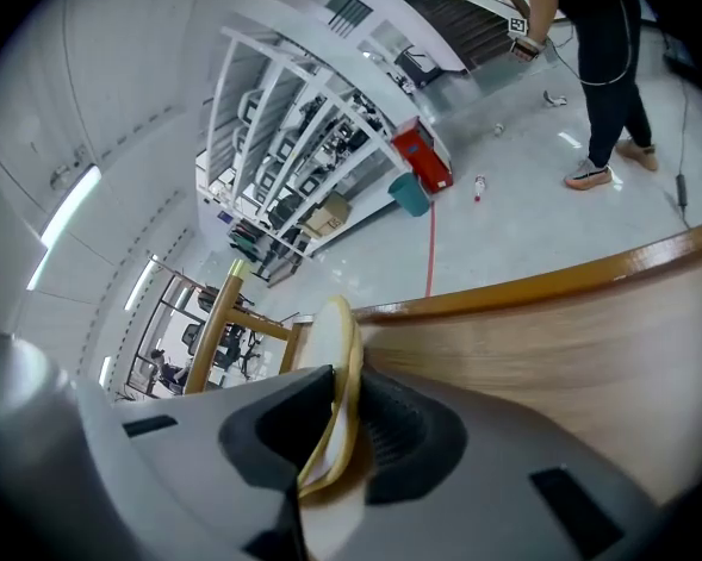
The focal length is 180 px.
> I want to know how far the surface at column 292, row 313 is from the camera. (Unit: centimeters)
It's about 228.7 cm away.
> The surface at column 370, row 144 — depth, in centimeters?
Maybe 112.5 cm.
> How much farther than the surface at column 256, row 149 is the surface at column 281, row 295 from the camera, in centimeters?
I'd say 163.5 cm.
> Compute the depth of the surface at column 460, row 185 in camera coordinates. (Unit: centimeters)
108.6 cm.
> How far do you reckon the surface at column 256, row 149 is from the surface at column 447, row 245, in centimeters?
My estimate is 197.4 cm.
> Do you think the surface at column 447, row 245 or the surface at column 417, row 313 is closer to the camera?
That's the surface at column 417, row 313.
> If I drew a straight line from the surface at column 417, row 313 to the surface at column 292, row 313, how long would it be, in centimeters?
It's about 234.8 cm.
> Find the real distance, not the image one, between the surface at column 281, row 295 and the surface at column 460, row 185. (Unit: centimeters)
Best guess: 302.3 cm.
